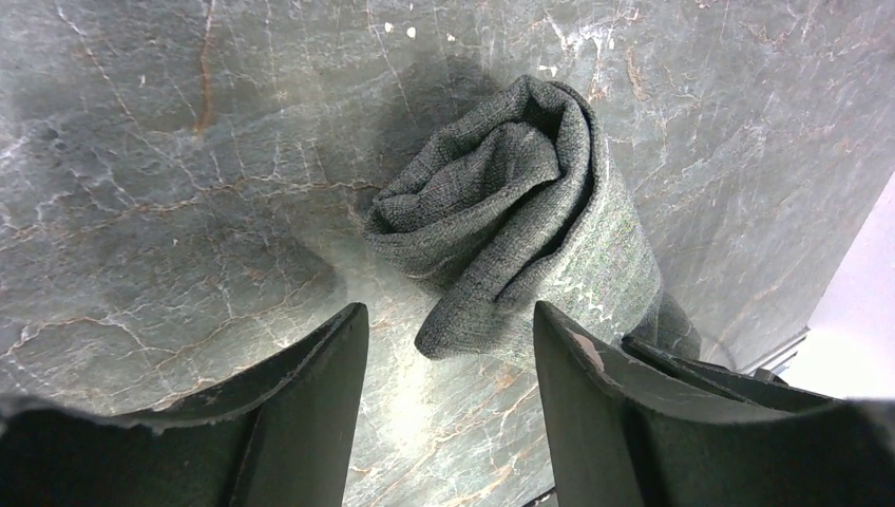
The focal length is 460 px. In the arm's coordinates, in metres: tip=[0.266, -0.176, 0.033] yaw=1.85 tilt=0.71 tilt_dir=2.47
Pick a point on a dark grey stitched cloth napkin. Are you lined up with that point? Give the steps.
Dark grey stitched cloth napkin: at (501, 221)
Going straight down, the gripper lands at: (448, 311)
Offset right in the image ≈ 0.017 m
Offset up in the image ≈ 0.030 m
Image right, in the arm's axes = (cos(yaw), sin(yaw)) = (cos(1.85), sin(1.85)) = (-0.276, 0.961)
Image up, in the arm's axes = (-sin(yaw), cos(yaw)) = (-0.961, -0.276)
Move = offset right · image right + offset up · image up = 0.017 · (-0.276, 0.961) + 0.030 · (-0.961, -0.276) = (-0.034, 0.008) m
New position = tip + move = (0.266, -0.176) + (-0.034, 0.008) = (0.232, -0.168) m
Distance to move = √((-0.034)² + 0.008²) = 0.035 m
Lined up (within 0.02 m)? 0.035 ≥ 0.02, so no
